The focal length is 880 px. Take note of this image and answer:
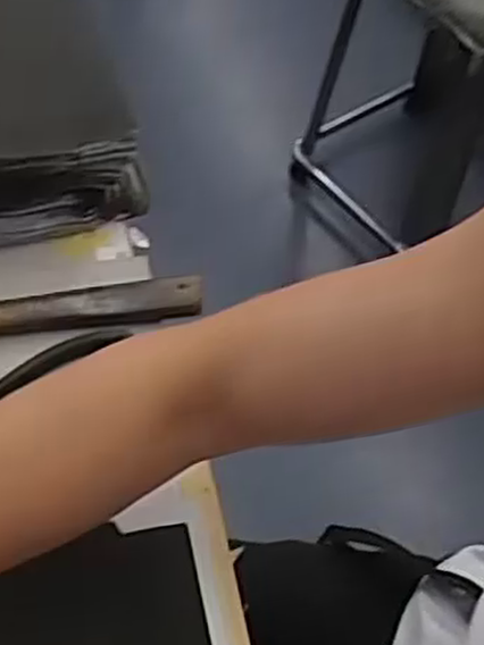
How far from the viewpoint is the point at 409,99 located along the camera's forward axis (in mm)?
1684

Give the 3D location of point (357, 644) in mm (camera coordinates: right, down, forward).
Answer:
(95, 264, 713)

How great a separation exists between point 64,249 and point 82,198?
0.046 metres

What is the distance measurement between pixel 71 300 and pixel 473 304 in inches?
11.35

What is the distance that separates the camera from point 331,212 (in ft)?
5.280

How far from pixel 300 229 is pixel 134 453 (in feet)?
4.155

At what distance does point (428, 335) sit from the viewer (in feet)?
1.222

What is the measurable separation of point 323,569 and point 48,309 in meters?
0.337

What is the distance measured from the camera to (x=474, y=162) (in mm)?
1445

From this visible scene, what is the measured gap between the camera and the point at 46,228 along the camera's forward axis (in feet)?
1.970

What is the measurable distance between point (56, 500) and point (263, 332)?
0.408 feet

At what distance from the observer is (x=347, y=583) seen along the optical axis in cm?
72.9

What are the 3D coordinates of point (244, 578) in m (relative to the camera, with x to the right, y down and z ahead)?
(0.003, 0.222, 0.751)

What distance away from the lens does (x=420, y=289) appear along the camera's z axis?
37.0 cm

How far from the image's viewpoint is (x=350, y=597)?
726 millimetres

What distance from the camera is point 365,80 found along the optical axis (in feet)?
5.227

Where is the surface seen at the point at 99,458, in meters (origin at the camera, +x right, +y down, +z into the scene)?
(-0.067, 0.064, 0.405)
